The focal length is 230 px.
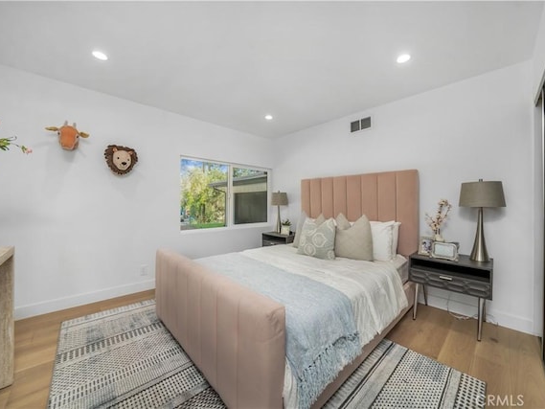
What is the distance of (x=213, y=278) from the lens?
153 centimetres

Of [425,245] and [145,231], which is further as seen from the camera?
[145,231]

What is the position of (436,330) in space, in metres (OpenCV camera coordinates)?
(1.57, 1.21, 2.14)

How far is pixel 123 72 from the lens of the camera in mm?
2373

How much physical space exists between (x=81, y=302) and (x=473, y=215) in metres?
4.47

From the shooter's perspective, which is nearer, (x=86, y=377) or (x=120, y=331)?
(x=86, y=377)

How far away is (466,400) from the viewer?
1.38 m

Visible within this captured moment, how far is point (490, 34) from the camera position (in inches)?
68.6

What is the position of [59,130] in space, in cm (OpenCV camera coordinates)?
(-229, -80, 253)

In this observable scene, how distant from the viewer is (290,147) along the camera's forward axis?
171 inches

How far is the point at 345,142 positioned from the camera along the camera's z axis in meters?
3.45

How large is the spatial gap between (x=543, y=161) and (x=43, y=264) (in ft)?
15.8

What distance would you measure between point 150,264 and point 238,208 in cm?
172

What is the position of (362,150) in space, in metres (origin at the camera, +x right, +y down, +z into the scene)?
(1.30, -0.77, 3.24)

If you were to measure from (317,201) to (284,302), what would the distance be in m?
2.39

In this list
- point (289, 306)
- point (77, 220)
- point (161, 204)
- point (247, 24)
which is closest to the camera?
point (289, 306)

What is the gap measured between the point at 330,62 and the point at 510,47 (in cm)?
149

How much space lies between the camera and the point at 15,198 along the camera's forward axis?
2394 mm

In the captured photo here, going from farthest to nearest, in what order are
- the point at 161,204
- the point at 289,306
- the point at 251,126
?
the point at 251,126
the point at 161,204
the point at 289,306

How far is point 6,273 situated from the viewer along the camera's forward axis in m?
1.61

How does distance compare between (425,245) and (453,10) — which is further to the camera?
(425,245)

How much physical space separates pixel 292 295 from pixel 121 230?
2.55 metres

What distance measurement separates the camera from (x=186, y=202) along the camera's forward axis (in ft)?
12.0
